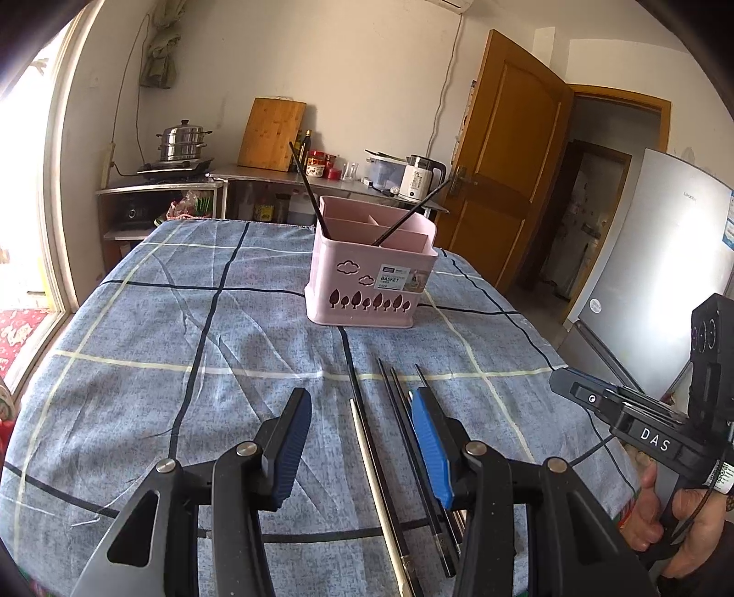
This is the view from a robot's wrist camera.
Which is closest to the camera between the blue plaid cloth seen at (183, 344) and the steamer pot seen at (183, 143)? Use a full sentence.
Of the blue plaid cloth seen at (183, 344) and the steamer pot seen at (183, 143), the camera is closer to the blue plaid cloth.
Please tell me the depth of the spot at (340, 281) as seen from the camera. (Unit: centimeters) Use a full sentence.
The estimated depth of the spot at (340, 281) from the camera is 32.8 cm.
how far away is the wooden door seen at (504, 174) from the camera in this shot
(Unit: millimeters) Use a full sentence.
The range from the camera to the wooden door seen at (504, 174) is 1374 mm.
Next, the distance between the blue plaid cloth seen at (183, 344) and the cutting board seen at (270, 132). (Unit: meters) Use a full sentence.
The blue plaid cloth seen at (183, 344) and the cutting board seen at (270, 132) sit about 1.518 m from each other.
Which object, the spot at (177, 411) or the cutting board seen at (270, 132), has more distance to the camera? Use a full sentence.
When the spot at (177, 411) and the cutting board seen at (270, 132) are compared by camera distance, the farther is the cutting board seen at (270, 132).
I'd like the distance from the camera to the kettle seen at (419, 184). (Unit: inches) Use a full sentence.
Along the camera's viewing axis, the kettle seen at (419, 184) is 49.3 in out.
